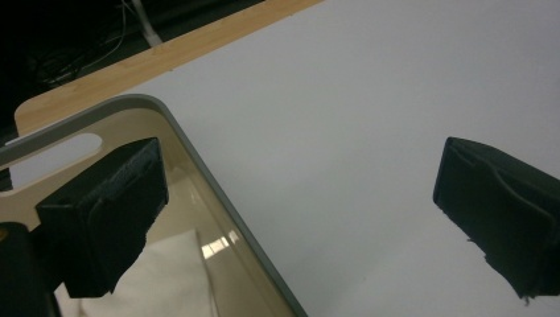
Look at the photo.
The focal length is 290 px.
1. Camera-to-pixel <227, 75> range (cm)? Number only.
36.2
2. Estimate the distance that separates pixel <7, 108> and the bin at <218, 198>. Use cm. Number only.
156.3
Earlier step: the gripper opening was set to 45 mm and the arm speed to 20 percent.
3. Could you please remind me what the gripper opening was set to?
45 mm
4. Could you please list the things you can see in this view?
There is a tabletop, a container with a pale object inside, two dark gripper fingers, and some cables in the background.
5. Which one's further back, pixel <71, 188> or the bin at <218, 198>?
bin at <218, 198>
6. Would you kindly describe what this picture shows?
A gripper's two dark fingers are held open above a white table, with a beige, grey-rimmed container on the left.
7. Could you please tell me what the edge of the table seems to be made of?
It looks like wood.
